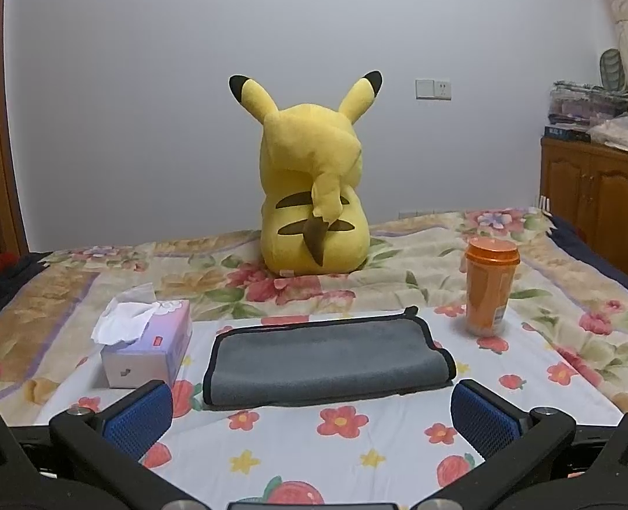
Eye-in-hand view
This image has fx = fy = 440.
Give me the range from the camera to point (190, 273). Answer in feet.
3.2
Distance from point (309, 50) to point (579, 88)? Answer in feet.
4.0
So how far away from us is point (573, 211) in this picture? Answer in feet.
5.7
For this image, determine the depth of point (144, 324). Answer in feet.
1.8
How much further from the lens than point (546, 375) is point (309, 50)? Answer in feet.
4.0
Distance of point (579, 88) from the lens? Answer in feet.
5.2
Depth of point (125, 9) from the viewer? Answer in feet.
5.1
